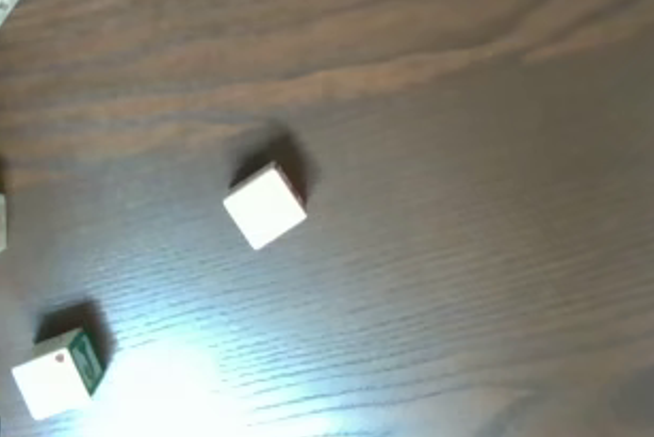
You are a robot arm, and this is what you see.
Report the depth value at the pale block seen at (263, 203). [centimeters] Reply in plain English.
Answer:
Maybe 33.7 centimeters.
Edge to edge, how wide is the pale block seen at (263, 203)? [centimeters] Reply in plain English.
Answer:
The pale block seen at (263, 203): about 3.3 centimeters.
